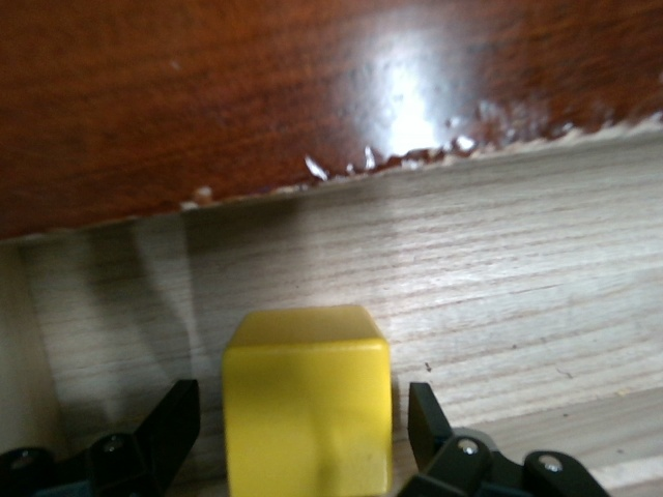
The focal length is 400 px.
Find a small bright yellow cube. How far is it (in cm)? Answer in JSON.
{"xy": [307, 383], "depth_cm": 11.8}
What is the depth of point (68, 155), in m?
0.074
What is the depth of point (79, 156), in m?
0.074
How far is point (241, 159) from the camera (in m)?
0.076
